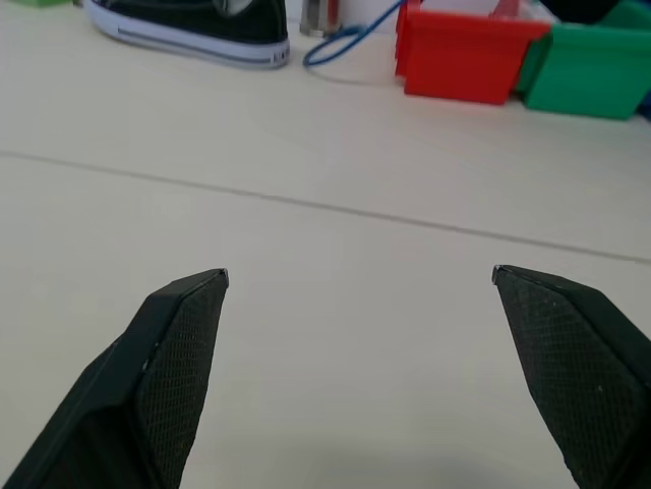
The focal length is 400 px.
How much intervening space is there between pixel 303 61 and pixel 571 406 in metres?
0.443

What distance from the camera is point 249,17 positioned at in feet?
1.320

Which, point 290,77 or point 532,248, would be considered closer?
point 532,248

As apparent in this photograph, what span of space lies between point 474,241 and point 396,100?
20.7 cm

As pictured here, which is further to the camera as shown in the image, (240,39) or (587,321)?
(240,39)

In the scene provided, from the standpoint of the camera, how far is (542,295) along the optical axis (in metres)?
0.081

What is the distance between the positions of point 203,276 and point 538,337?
0.075 meters

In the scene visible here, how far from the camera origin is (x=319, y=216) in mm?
253

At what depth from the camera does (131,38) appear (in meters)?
0.432

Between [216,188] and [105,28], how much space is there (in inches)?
12.22

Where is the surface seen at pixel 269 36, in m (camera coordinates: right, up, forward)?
(-0.052, 0.208, 0.402)

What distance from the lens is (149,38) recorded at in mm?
427

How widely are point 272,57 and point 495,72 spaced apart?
223 mm

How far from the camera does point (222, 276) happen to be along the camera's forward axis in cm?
10.0

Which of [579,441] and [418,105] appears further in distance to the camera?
[418,105]

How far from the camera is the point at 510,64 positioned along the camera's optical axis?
14.89 inches

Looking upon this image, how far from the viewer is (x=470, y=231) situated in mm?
256

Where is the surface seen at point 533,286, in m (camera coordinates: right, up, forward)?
(0.045, -0.009, 0.085)

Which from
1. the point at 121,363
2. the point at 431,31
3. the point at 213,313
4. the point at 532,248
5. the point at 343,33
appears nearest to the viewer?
the point at 121,363

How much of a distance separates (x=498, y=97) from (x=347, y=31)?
0.237 m

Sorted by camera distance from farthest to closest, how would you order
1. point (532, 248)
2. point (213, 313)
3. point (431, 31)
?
point (431, 31) > point (532, 248) > point (213, 313)

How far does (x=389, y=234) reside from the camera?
24.6cm

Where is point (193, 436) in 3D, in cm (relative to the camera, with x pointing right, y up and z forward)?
(-2.5, -3.7, 7.7)
